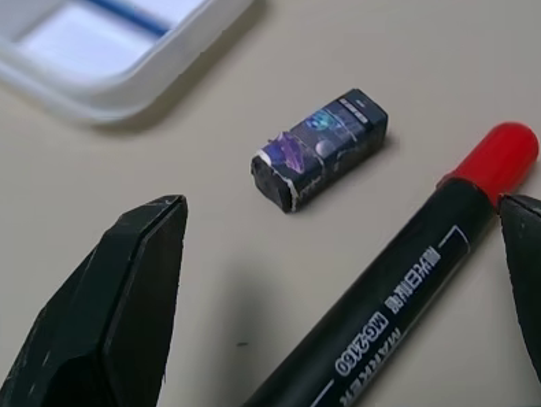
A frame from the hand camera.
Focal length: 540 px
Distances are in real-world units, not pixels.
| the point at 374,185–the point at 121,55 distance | 102mm |
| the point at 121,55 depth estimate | 195mm |
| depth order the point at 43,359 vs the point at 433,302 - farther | the point at 433,302 |
